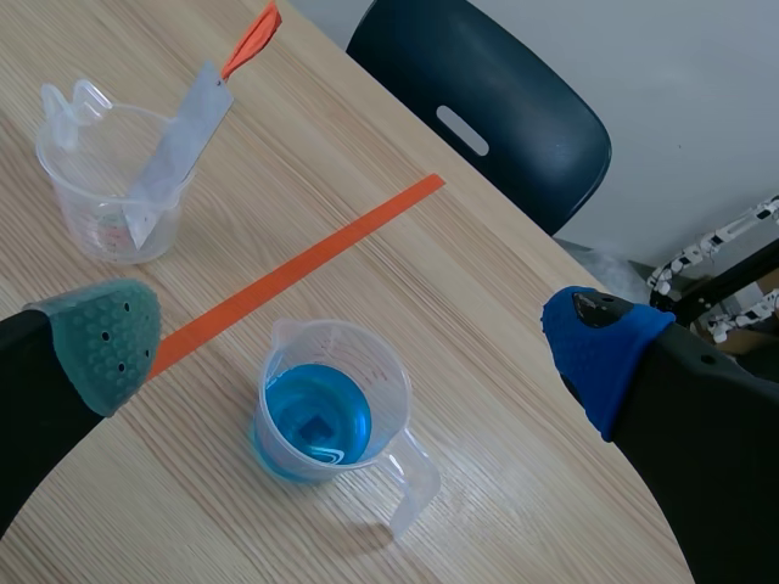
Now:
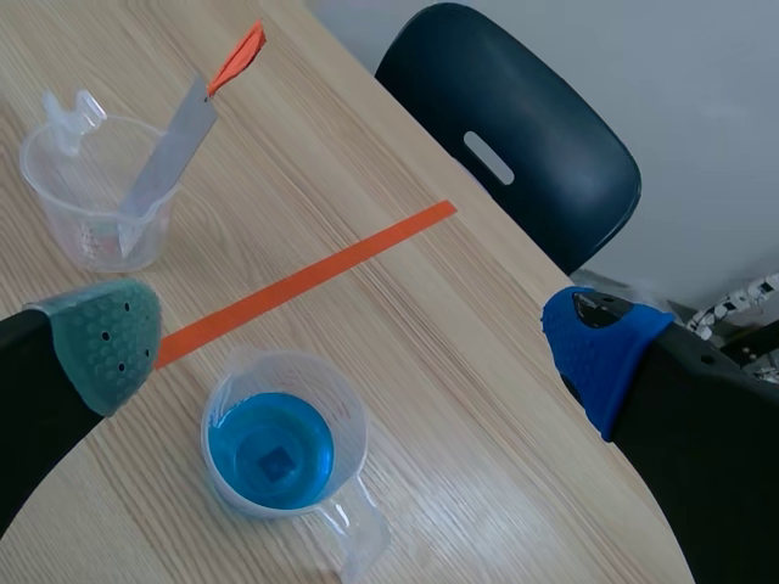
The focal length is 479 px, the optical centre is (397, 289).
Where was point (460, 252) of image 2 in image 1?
[453, 222]
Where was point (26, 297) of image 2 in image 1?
[44, 292]
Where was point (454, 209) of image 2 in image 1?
[442, 182]
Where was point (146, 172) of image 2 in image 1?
[156, 160]
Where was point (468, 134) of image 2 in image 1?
[440, 108]
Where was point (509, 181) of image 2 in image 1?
[484, 153]
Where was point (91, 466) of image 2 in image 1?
[141, 450]
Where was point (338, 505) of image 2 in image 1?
[392, 457]
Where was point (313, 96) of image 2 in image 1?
[294, 78]
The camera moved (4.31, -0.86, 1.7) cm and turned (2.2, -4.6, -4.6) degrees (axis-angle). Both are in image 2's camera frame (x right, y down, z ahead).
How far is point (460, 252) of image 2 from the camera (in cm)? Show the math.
Match in image 1: (453, 222)
Lens distortion: small
Corrected for the turn = (453, 222) rotated by (-2.2, 4.6, 4.6) degrees = (497, 246)
Parallax in x = 497 - 460 = 37 px
Pixels from centre = 497 - 397 = 100 px
Depth = (focal length * move right - pixels from centre * move ahead) / parallax = (479 * 4.31 - 100 * 1.7) / 37 = (2064.49 - 170) / 37 = 1894.49 / 37 = 51.2 cm
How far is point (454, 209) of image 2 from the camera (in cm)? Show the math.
Match in image 1: (442, 182)
Lens distortion: small
Corrected for the turn = (442, 182) rotated by (-2.2, 4.6, 4.6) degrees = (488, 206)
Parallax in x = 488 - 454 = 34 px
Pixels from centre = 488 - 397 = 91 px
Depth = (focal length * move right - pixels from centre * move ahead) / parallax = (479 * 4.31 - 91 * 1.7) / 34 = (2064.49 - 154.7) / 34 = 1909.79 / 34 = 56.2 cm
